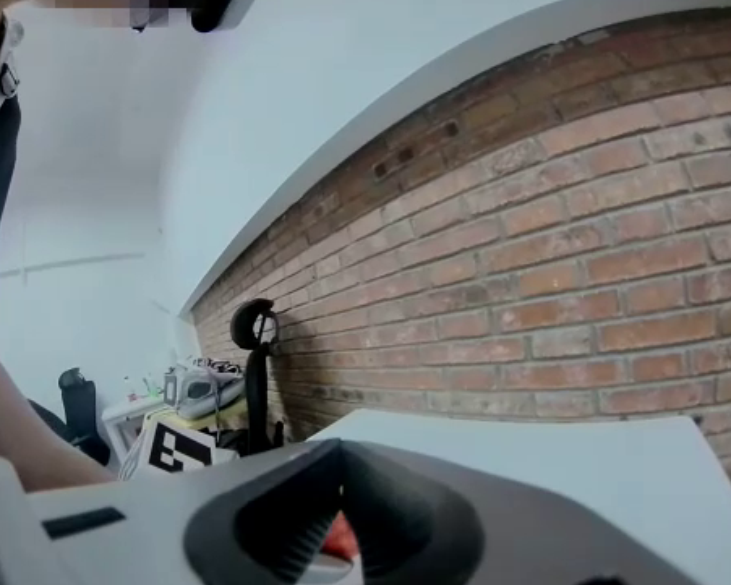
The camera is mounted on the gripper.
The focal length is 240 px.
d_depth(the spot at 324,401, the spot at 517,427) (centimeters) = 40
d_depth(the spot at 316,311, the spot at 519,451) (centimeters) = 45
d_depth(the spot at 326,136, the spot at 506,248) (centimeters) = 7
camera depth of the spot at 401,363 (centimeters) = 59
